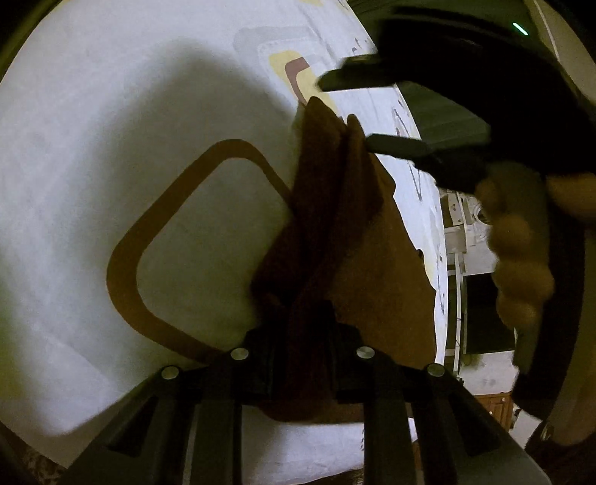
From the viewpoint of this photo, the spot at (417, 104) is 2.139m away.
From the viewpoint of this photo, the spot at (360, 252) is 0.156m away.
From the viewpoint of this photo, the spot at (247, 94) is 0.103m away.
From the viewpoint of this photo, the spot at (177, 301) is 0.071m away.
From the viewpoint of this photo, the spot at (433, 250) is 0.598m away.
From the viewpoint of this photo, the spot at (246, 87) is 0.102m away.
